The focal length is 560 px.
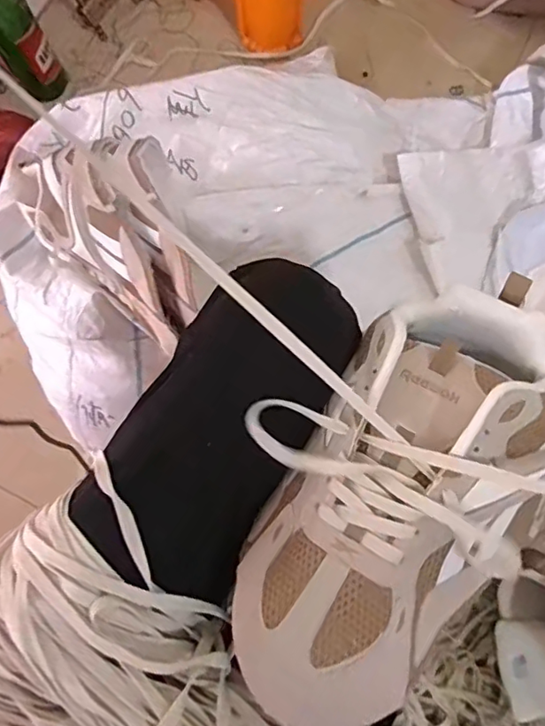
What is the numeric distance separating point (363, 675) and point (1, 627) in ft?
0.670

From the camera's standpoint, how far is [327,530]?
1.067 ft

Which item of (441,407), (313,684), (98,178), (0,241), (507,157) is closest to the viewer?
(313,684)

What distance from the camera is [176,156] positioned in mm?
710

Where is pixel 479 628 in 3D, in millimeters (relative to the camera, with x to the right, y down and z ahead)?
(244, 306, 680)

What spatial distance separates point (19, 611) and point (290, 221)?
0.482 m

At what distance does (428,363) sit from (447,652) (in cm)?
47.6

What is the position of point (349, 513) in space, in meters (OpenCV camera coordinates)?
(0.045, 0.083, 0.325)

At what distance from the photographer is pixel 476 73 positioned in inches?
32.21

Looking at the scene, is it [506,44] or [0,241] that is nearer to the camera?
[0,241]

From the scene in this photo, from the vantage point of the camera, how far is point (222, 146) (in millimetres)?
699

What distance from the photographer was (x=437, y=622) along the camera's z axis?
0.331 m

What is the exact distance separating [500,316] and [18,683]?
0.359m

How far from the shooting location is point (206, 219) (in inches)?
27.17

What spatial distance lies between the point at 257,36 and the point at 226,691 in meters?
0.826

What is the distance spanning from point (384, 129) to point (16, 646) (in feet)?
2.277

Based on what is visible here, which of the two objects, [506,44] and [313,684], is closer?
[313,684]

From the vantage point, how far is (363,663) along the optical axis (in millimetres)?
306

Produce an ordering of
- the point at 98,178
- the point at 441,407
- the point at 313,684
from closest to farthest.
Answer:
the point at 313,684, the point at 441,407, the point at 98,178

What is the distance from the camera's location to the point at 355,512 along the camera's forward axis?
12.75 inches

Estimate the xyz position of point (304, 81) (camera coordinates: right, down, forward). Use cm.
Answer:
(4.5, -38.4, 72.6)

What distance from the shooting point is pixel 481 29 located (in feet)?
2.744

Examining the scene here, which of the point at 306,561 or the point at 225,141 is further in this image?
the point at 225,141
